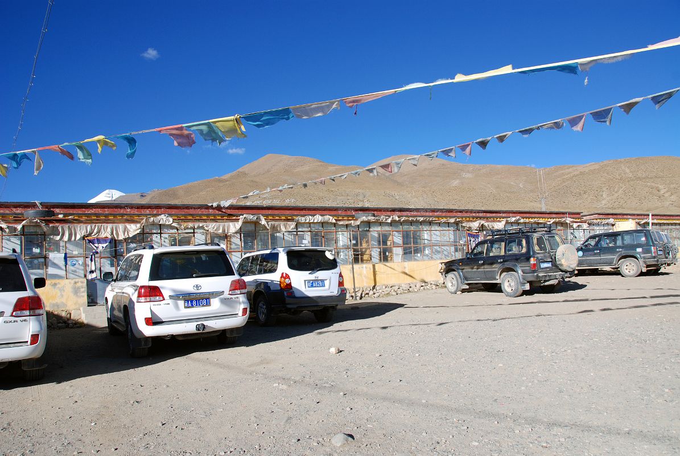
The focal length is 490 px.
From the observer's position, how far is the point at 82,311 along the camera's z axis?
43.0 feet

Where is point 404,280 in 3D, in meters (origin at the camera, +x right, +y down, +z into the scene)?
(2.61, 2.14, 20.02)

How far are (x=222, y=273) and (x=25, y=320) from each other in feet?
9.42

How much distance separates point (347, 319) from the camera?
11633 millimetres

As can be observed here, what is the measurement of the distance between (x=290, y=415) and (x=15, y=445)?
2.33 m

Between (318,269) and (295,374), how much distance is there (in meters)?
4.76

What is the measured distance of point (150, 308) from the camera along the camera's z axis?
24.5 feet

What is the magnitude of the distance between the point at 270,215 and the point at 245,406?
13.9m

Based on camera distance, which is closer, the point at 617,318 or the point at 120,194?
the point at 617,318

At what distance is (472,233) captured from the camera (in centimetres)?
2481

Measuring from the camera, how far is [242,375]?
6.39 meters

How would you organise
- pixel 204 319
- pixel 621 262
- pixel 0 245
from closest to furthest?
1. pixel 204 319
2. pixel 0 245
3. pixel 621 262

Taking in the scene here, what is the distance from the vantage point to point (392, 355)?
7.07 metres

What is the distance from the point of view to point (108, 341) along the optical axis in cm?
996

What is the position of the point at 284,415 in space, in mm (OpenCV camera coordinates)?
(-523, 1778, 4676)

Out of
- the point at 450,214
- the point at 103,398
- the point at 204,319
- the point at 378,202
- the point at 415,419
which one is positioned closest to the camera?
the point at 415,419

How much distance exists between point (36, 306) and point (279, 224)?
12529mm

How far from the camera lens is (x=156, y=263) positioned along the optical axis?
7.82m

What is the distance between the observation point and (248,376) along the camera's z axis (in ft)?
20.7

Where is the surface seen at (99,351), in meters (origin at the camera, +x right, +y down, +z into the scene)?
(-4.26, 2.20, 8.76)

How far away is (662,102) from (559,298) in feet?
19.9

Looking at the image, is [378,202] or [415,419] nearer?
[415,419]

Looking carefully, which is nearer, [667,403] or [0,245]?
[667,403]
